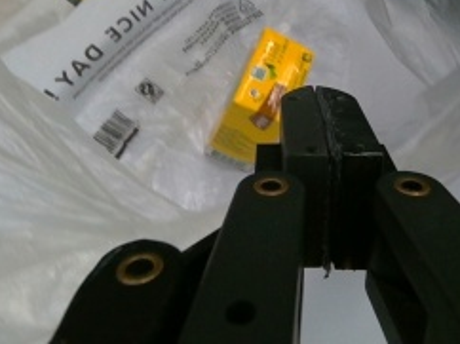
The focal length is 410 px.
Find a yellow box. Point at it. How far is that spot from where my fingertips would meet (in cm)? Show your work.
Where the fingertips would meet: at (310, 123), depth ≈ 11.2 cm
Yellow box: at (265, 90), depth ≈ 26.1 cm
Forward = object depth - fingertip depth = 26.1 - 11.2 = 14.9 cm
Right of the fingertips ≈ -1.5 cm
Down from the fingertips ≈ -1.8 cm
Distance = √(forward² + right² + down²) = √(14.9² + (-1.5)² + (-1.8)²) = 15.1 cm
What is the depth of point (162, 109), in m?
0.349
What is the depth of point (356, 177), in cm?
8.2
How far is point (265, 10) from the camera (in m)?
0.416
